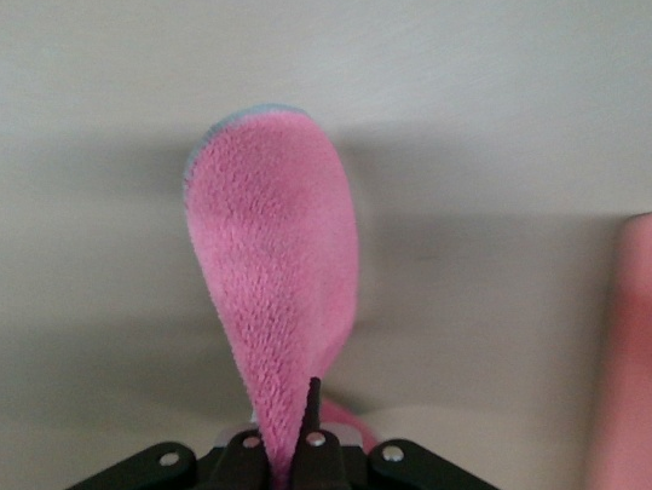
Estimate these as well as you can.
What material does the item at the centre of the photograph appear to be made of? Soft, fuzzy fabric
does the camera sit more than 57 cm from the spot at x=444, y=334
Return a boolean. false
What distance separates the spot at x=640, y=404 from the camera? Roughly 25.4 cm.
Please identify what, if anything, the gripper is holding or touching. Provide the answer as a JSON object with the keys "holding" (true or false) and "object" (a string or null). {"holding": true, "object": "pink cloth"}
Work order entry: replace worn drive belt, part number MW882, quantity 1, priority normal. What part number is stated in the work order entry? MW882
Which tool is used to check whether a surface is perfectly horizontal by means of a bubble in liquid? A spirit level
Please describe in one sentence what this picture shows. A black gripper holds a fuzzy pink cloth with a bluish edge in front of a pale surface, with a reddish-pink object partly visible at the right.
